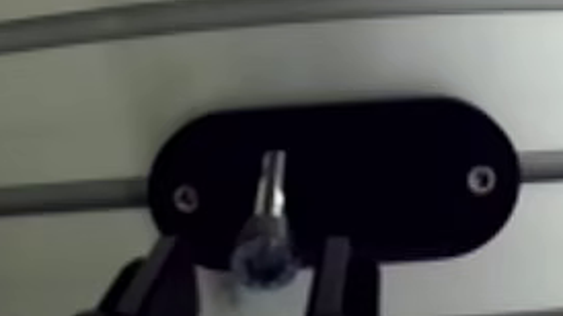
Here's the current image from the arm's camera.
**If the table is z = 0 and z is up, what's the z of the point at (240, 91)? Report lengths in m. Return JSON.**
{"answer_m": 0.00}

